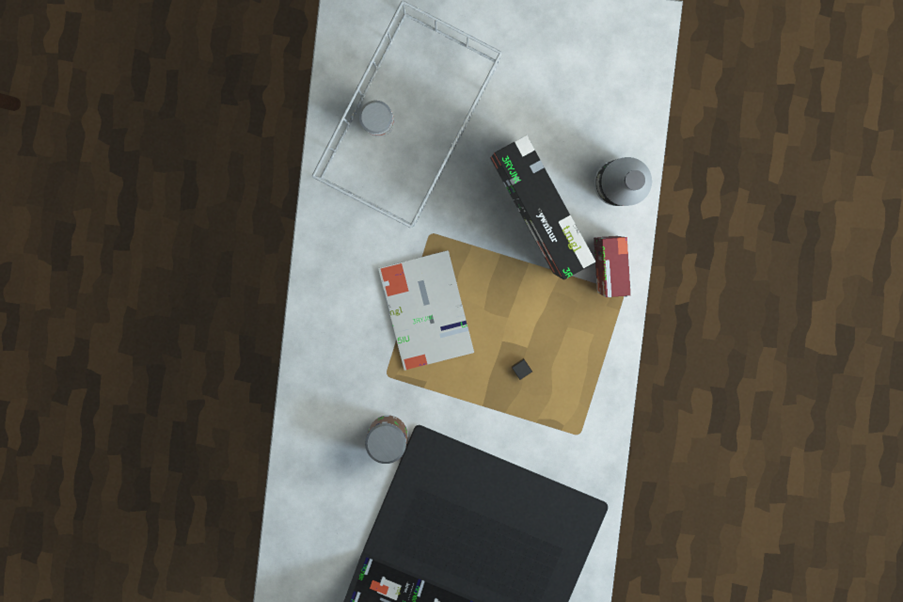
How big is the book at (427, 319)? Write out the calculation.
Actual span: about 17.2 cm
Edges: (413, 260), (438, 360)
Span in pixels = sqrt((438 - 413)^2 + (360 - 260)^2) = 103 px
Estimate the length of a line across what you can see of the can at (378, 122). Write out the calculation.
Actual span: about 5.6 cm
Edges: (369, 103), (385, 135)
Span in pixels = sqrt((385 - 369)^2 + (135 - 103)^2) = 36 px
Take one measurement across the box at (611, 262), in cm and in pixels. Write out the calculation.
Actual span: about 9.5 cm
Edges: (610, 236), (614, 296)
Span in pixels = sqrt((614 - 610)^2 + (296 - 236)^2) = 60 px
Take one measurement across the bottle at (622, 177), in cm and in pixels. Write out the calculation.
Actual span: about 7.4 cm
Edges: (622, 157), (622, 205)
Span in pixels = 205 - 157 = 48 px
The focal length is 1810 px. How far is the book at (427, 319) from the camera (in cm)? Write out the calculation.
Depth = focal length * actual span / span in pixels = 1810 * 17.2 / 103 = 302.3 cm
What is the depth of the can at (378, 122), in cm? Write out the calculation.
Depth = focal length * actual span / span in pixels = 1810 * 5.6 / 36 = 281.6 cm
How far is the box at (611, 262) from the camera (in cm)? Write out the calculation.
Depth = focal length * actual span / span in pixels = 1810 * 9.5 / 60 = 286.6 cm
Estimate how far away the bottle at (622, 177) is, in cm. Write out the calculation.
Depth = focal length * actual span / span in pixels = 1810 * 7.4 / 48 = 279.0 cm
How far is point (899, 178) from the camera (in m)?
3.689
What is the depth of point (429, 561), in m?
3.025
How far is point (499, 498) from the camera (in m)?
3.021
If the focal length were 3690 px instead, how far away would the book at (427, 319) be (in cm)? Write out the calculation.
Depth = focal length * actual span / span in pixels = 3690 * 17.2 / 103 = 616.2 cm
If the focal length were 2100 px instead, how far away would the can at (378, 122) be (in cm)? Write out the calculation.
Depth = focal length * actual span / span in pixels = 2100 * 5.6 / 36 = 326.7 cm
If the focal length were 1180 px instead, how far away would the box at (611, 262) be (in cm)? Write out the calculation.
Depth = focal length * actual span / span in pixels = 1180 * 9.5 / 60 = 186.8 cm
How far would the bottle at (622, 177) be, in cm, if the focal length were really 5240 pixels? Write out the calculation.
Depth = focal length * actual span / span in pixels = 5240 * 7.4 / 48 = 807.8 cm
